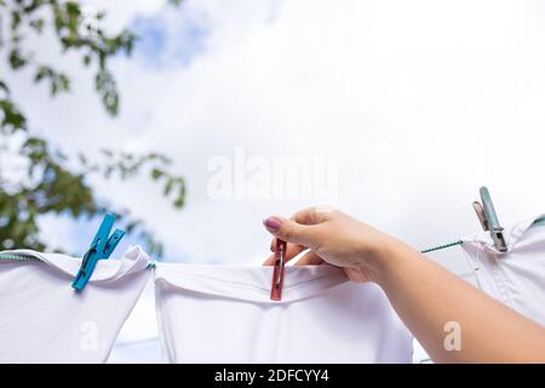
Give the depth of the red clothespin at (279, 270) relative to the camera. (Unit: millimeters) A rough figure will do. Just the number.
889
What is the range offset of the point at (251, 301) behind the point at (414, 285) in millimeters? A rough figure will do. Just the number.
124
Give me the depth of the blue clothespin at (98, 251). (Unit: millimeters) A rough figure will do. Just the number.
883
Tell me the distance between the camera and the point at (214, 291). (Unit: millimeters) A rough figure will do. Just the number.
885
What's the depth to the point at (115, 262) in millimeters? A rough figure will do. Just the number.
891
So how far is the blue clothespin at (98, 251) from the red clothespin at (279, 270) in millimeters? A rough figure will do. Just the number.
199
